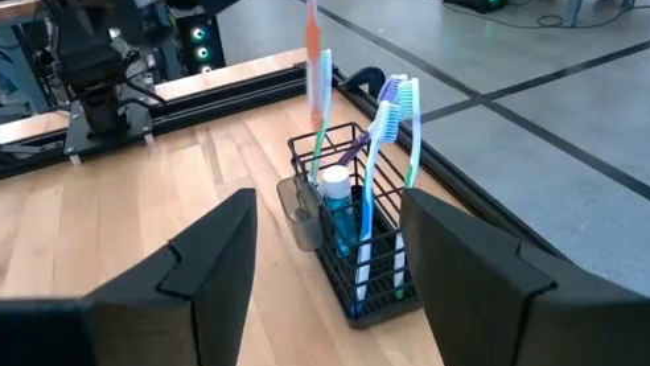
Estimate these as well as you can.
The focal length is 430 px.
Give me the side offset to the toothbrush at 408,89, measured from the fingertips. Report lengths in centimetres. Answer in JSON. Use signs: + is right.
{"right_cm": 7.4}
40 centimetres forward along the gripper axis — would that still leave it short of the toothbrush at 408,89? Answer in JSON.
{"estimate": false}
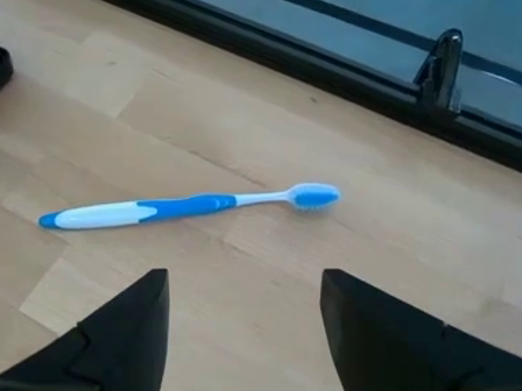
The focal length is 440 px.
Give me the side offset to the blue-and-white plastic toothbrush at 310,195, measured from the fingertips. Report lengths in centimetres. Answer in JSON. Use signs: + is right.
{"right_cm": 5.0}
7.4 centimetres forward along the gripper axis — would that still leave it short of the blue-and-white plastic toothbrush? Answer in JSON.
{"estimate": true}
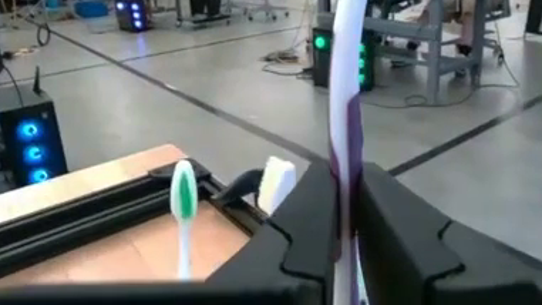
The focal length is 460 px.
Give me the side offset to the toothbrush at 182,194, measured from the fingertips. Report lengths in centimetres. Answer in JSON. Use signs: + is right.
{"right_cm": -7.4}
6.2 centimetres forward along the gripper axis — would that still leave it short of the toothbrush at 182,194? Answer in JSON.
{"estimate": true}
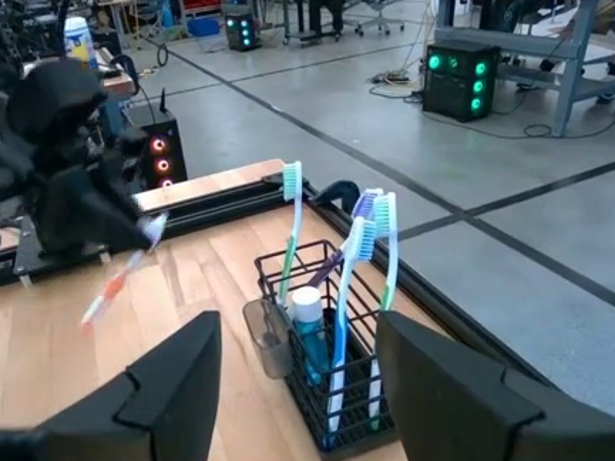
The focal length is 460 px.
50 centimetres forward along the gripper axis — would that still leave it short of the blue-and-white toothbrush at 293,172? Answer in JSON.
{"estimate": false}
